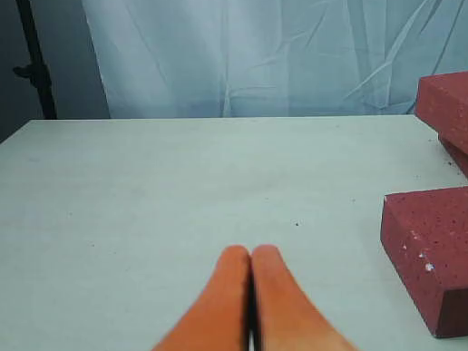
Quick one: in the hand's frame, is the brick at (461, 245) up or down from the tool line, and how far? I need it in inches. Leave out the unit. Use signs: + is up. -4.1
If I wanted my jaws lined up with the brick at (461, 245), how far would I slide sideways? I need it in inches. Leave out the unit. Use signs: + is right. 6.3
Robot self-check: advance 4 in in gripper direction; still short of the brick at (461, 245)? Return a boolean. True
